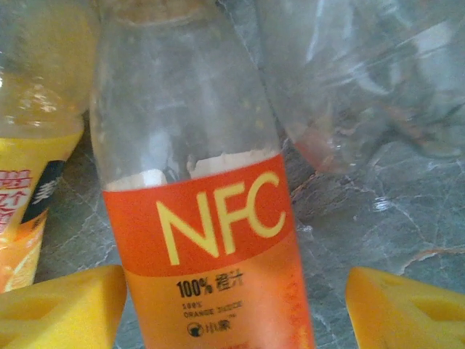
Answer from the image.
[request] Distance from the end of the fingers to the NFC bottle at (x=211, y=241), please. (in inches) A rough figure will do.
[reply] 1 in
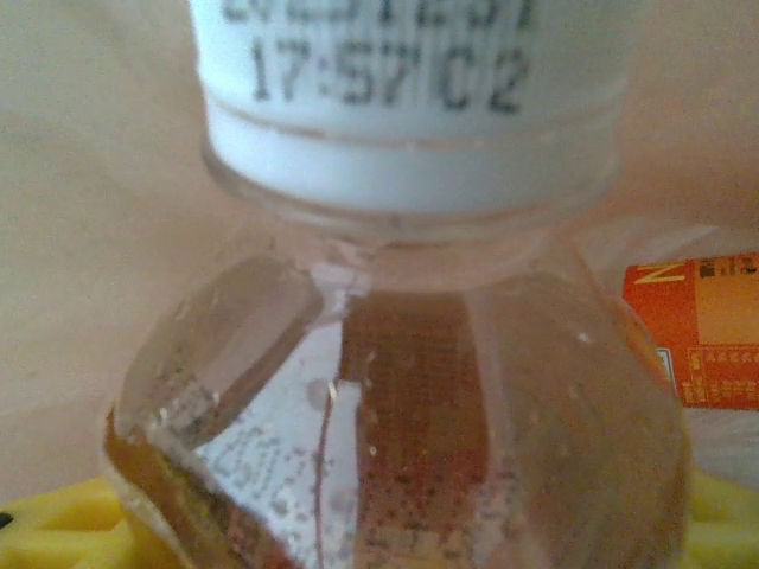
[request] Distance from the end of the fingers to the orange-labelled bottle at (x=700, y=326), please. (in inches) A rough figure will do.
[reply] 6 in
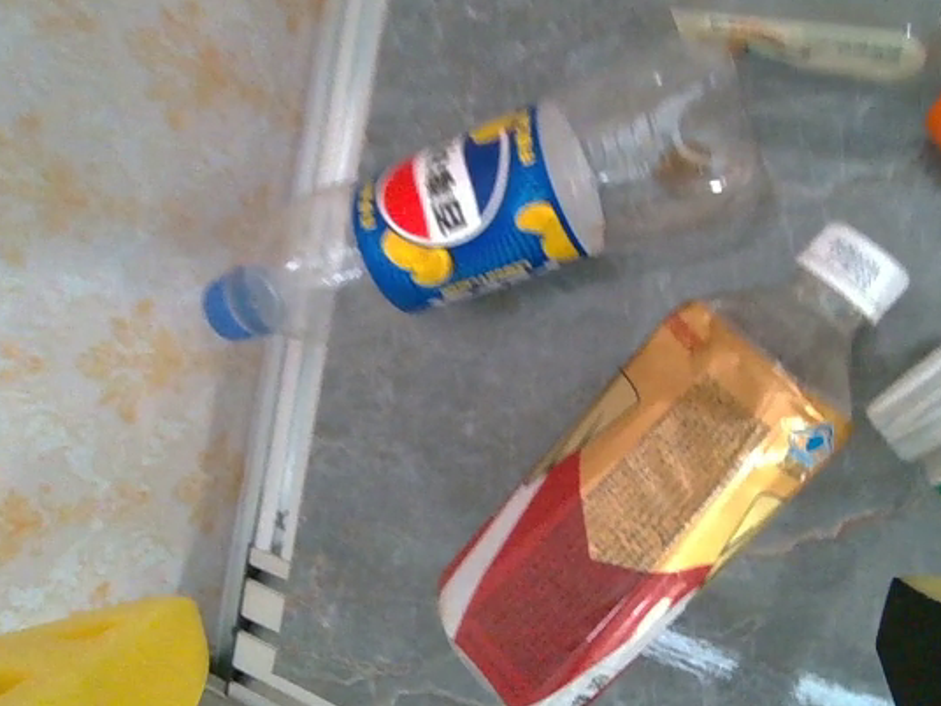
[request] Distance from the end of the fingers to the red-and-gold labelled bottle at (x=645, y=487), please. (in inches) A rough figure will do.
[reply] 5 in
